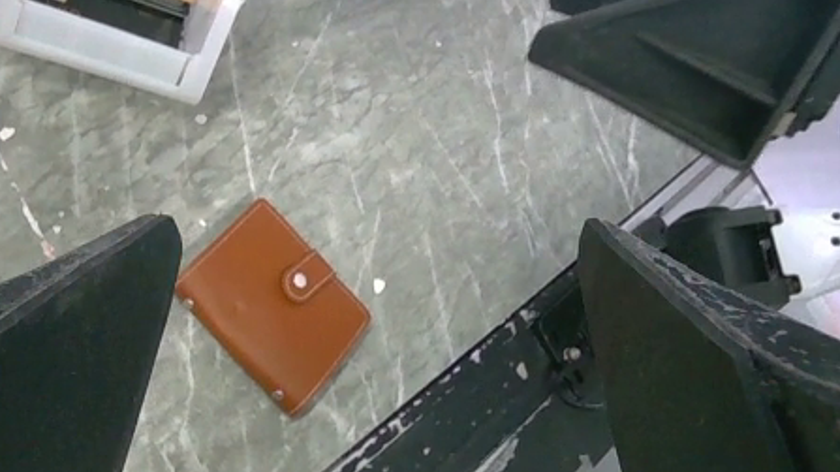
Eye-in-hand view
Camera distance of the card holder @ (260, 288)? 43.0 cm
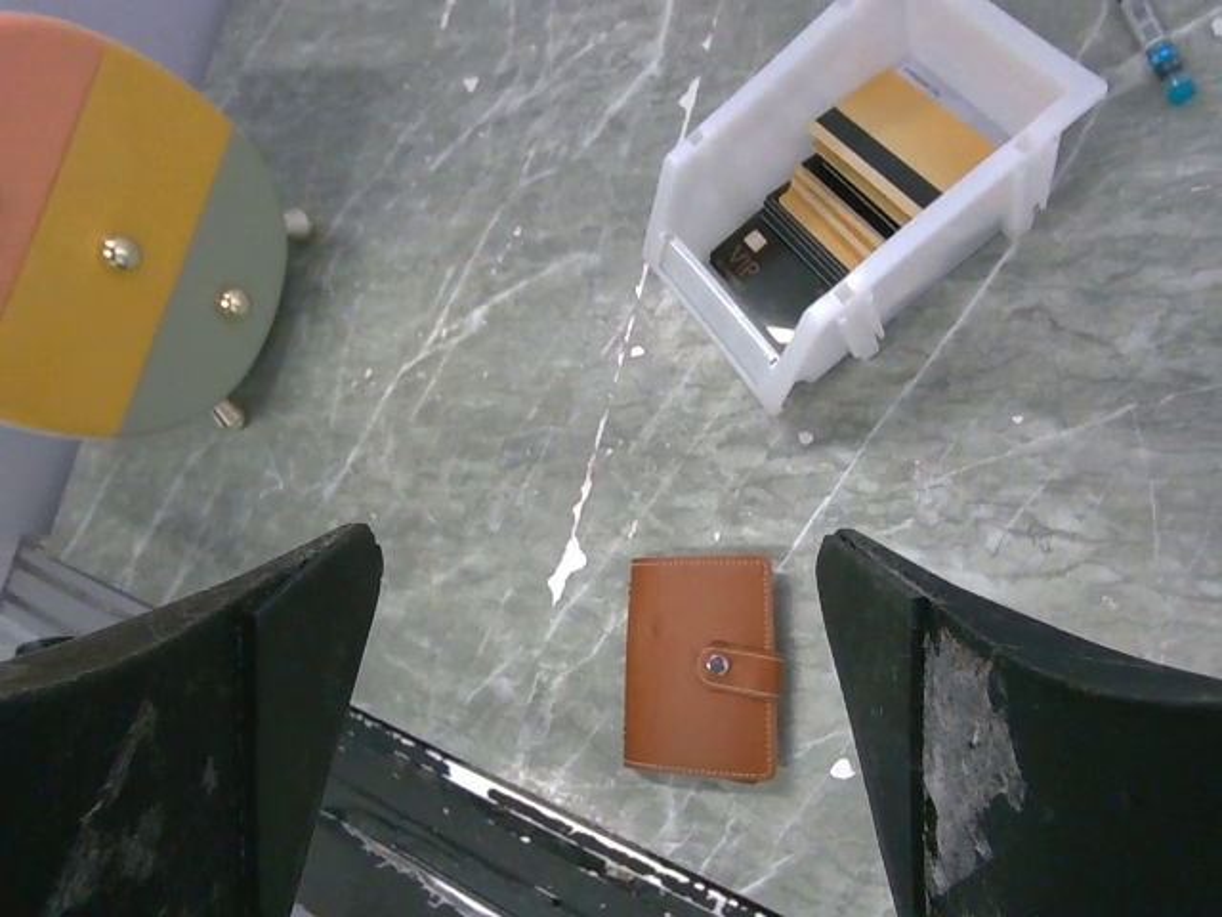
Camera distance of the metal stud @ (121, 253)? 44.2 cm
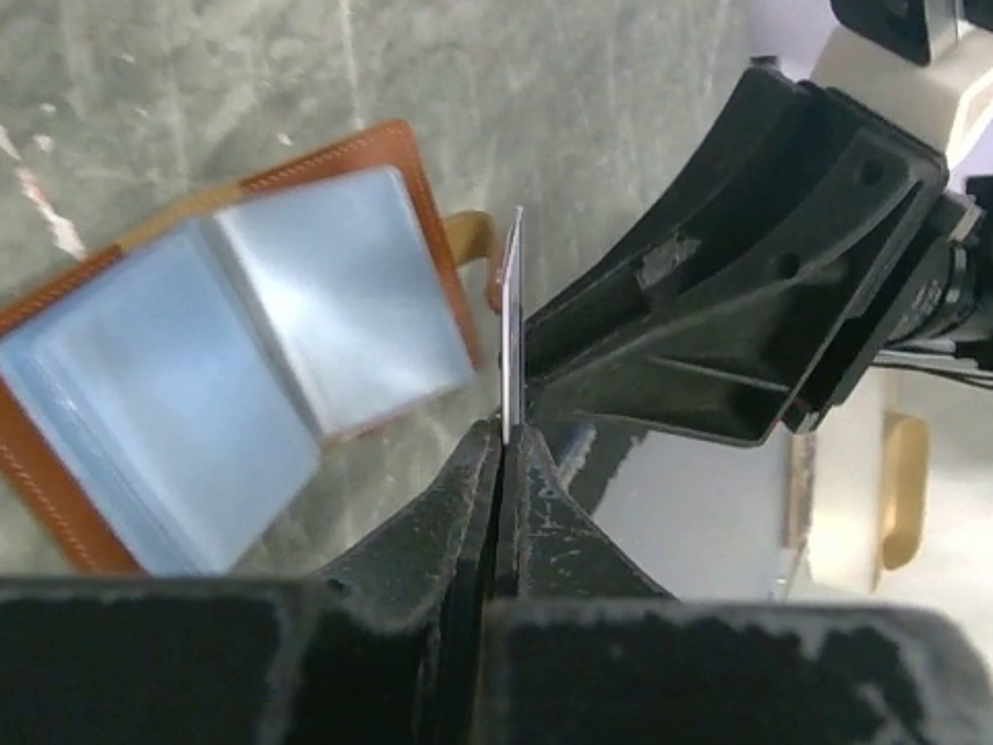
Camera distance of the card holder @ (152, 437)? 22.5 cm
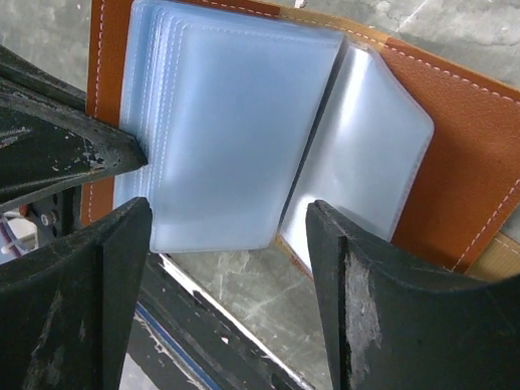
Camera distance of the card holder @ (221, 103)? 13.0 cm
